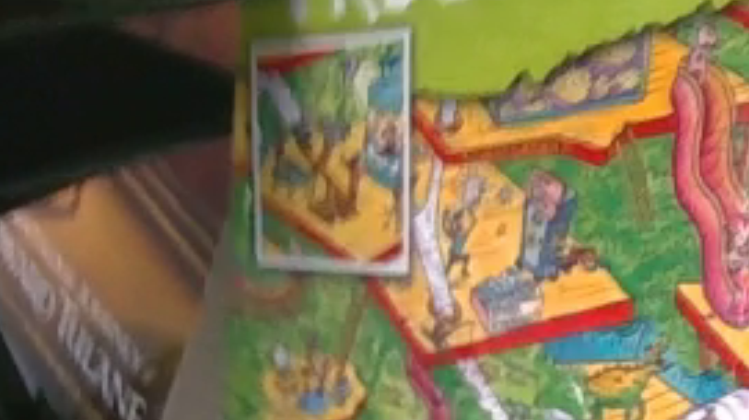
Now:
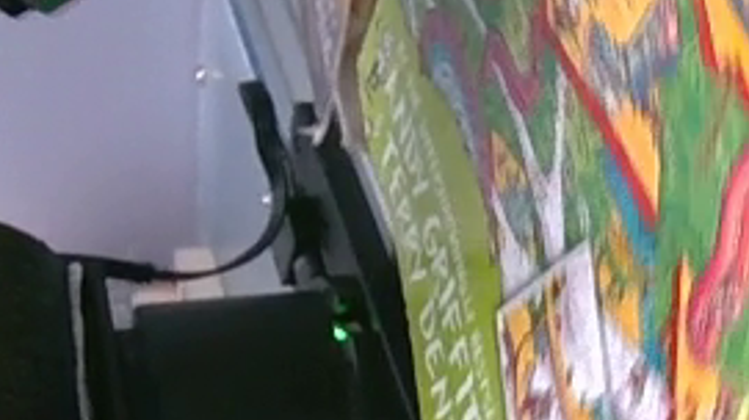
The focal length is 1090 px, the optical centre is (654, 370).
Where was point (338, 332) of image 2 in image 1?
out of view
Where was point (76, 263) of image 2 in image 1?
out of view
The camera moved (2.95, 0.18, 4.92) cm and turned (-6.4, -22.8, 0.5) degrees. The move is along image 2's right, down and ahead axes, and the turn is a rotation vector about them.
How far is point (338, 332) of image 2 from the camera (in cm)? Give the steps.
Match in image 1: out of view, so can't triangulate
Depth by eye ≈ 29.7 cm
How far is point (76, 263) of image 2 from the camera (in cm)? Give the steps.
Match in image 1: out of view, so can't triangulate
Depth by eye ≈ 28.0 cm
